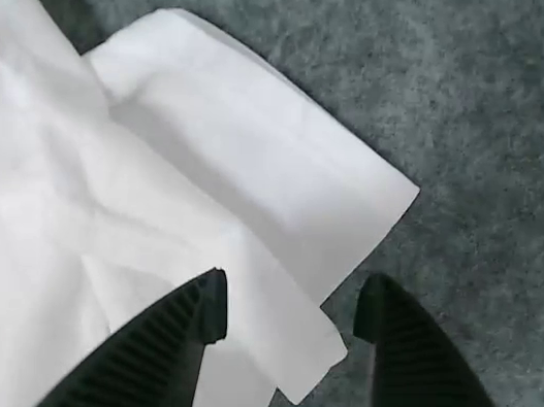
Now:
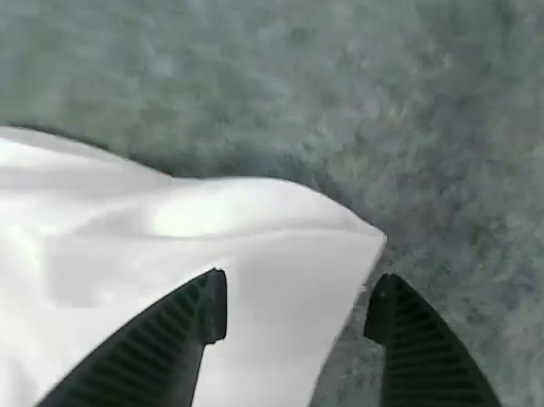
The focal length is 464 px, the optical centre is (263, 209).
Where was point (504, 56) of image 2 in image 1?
out of view
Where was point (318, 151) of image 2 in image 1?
[442, 111]
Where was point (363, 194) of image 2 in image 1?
[467, 161]
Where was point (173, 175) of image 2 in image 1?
[311, 96]
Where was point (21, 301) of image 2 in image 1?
[153, 169]
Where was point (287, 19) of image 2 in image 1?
out of view
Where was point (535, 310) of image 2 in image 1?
out of view
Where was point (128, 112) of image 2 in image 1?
[292, 27]
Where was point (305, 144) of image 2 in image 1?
[433, 101]
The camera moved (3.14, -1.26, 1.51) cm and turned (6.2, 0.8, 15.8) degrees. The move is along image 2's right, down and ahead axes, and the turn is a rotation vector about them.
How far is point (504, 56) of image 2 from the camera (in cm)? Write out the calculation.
Same point in image 1: out of view, so can't triangulate
Depth: about 15.2 cm
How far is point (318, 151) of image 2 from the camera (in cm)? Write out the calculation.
Same point in image 1: (442, 111)
Lens distortion: small
Without the rotation = (442, 111) rotated by (-6.2, -0.8, -15.8) degrees = (405, 120)
Parallax in x = 405 - 318 = 87 px
Pixels from centre = 405 - 263 = 142 px
Depth = (focal length * move right - pixels from centre * move ahead) / parallax = (464 * 3.14 - 142 * 1.51) / 87 = (1456.96 - 214.42) / 87 = 1242.54 / 87 = 14.3 cm
